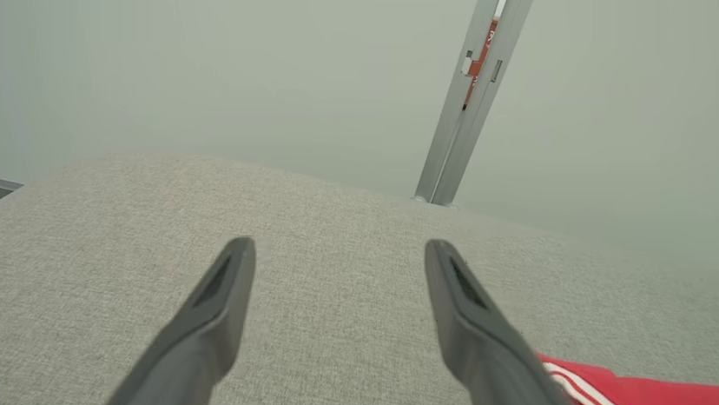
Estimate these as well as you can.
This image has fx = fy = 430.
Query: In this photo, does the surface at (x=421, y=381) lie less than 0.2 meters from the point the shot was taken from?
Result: no
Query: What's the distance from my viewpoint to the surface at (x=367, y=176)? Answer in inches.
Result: Somewhere near 31.8 inches.
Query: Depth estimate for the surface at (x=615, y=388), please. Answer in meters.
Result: Estimated at 0.274 meters.
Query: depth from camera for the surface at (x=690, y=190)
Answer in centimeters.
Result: That's 78.7 centimeters.
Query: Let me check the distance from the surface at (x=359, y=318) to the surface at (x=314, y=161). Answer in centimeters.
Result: It's about 54.3 centimeters.
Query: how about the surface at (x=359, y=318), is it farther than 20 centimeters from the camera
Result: yes
